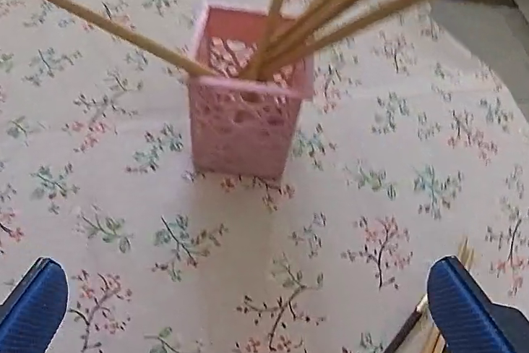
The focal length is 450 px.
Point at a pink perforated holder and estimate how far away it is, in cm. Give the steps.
Location: (243, 122)
Edge pixels: (189, 84), (303, 100)
Span in pixels = √((303 − 189)² + (100 − 84)²) = 115 px
Physical span ≈ 6.7 cm
Depth = focal length × physical span / span in pixels = 450 × 6.7 / 115 = 26.2 cm
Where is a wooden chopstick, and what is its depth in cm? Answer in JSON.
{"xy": [196, 66], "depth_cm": 24.7}
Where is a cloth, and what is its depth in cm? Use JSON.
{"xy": [228, 305], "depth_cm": 27.5}
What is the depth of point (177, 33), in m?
0.408
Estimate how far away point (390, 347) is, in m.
0.261
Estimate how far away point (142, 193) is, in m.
0.317
